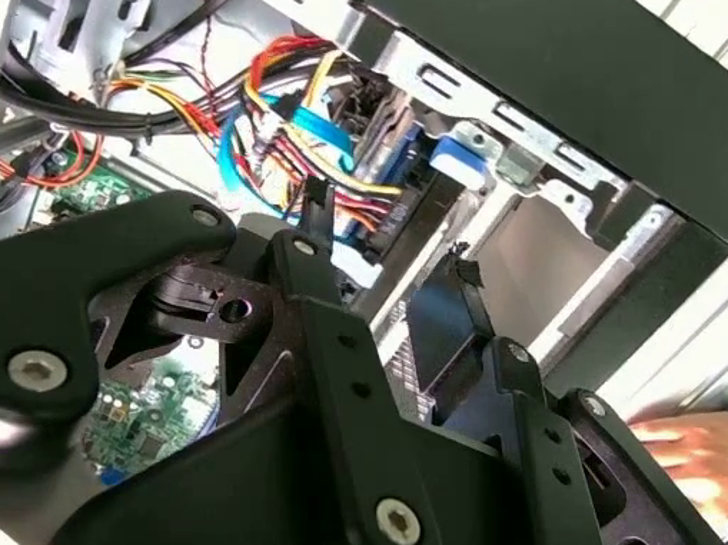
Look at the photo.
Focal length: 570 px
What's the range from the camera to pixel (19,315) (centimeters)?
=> 6.7 centimeters.
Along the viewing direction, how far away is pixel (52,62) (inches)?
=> 10.3 inches.
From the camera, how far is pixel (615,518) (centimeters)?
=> 10.1 centimeters.
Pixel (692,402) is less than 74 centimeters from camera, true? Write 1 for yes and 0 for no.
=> 1
